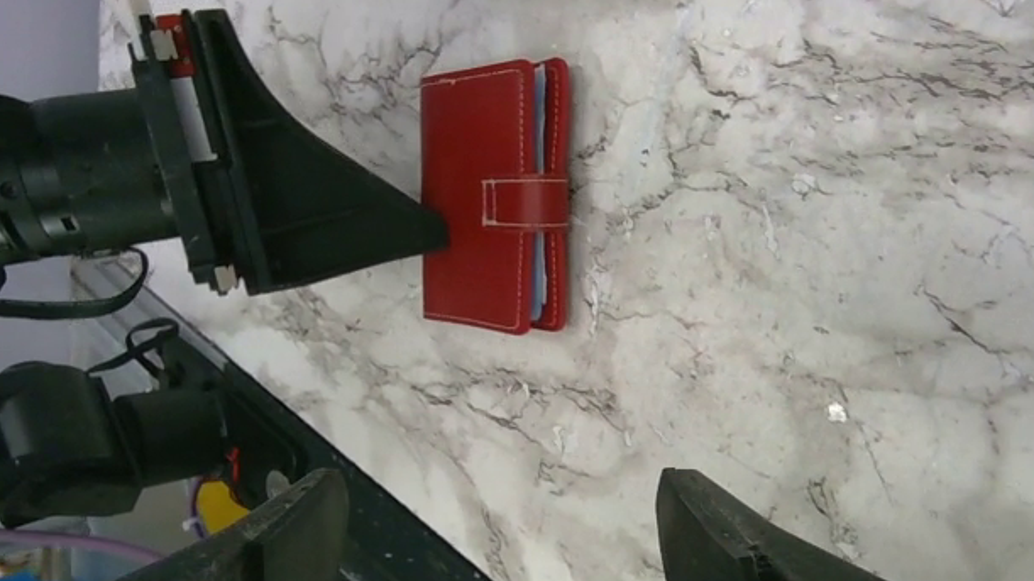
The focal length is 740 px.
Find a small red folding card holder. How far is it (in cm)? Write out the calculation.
Position in the image: (493, 107)
Edge pixels: (495, 65), (495, 329)
Apparent span = 329 − 65 = 264 px
True span ≈ 10.2 cm
Distance = focal length × true span ÷ apparent span = 740 × 10.2 ÷ 264 = 28.6 cm
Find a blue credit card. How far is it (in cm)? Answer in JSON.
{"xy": [539, 266], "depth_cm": 29.3}
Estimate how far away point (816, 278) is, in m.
0.233
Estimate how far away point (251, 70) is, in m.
0.259
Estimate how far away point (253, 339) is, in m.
0.473
